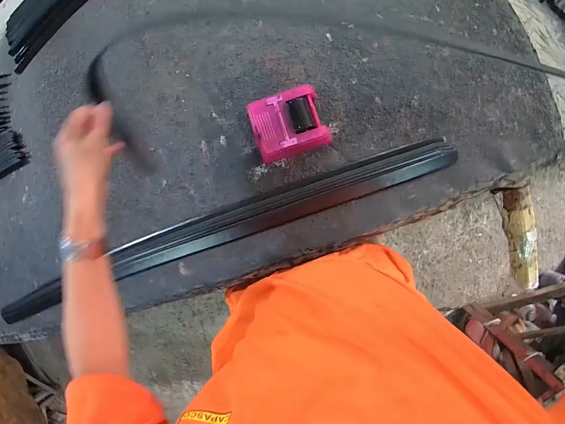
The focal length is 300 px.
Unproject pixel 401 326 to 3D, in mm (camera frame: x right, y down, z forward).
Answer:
(126, 123, 288)

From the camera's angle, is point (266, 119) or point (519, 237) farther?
point (519, 237)

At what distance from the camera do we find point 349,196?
0.472 metres

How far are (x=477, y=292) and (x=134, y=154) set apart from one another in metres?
1.580

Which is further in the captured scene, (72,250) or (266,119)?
(266,119)

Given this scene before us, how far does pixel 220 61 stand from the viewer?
1.584ft

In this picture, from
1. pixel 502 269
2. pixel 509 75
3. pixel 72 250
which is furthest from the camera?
pixel 502 269

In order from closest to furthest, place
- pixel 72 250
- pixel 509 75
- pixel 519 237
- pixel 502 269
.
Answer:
pixel 72 250 < pixel 509 75 < pixel 519 237 < pixel 502 269

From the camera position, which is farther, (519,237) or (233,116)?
(519,237)

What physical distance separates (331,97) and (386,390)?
0.423 m

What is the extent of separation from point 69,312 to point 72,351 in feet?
0.168

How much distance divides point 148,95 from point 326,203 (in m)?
0.386

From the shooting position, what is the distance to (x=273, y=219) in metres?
0.488

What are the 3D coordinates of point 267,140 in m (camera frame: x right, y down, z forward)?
(-0.022, -0.107, 0.449)

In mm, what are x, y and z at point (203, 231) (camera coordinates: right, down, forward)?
(-134, 33, 501)

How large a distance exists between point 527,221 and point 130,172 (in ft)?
2.902

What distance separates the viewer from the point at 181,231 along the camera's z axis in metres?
0.505

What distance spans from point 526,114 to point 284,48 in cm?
47.9

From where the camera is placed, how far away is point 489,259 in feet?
4.151

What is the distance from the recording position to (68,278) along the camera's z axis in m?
0.274

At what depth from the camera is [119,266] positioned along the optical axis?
1.691ft

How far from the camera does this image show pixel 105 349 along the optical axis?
279mm

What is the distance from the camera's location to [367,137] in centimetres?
46.4
